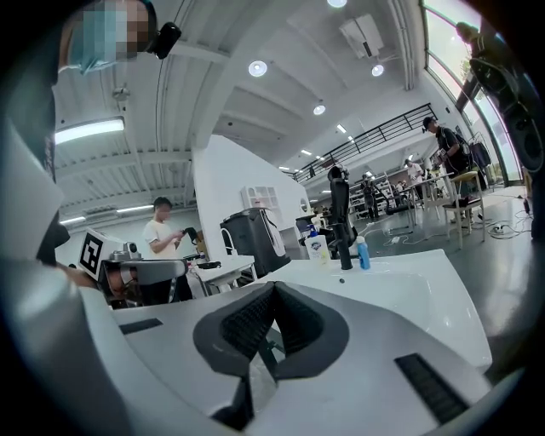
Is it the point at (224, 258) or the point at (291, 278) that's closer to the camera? point at (291, 278)
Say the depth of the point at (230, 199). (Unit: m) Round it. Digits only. 3.0
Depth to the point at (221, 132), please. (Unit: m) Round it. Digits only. 5.4
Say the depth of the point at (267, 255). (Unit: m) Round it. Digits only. 1.8
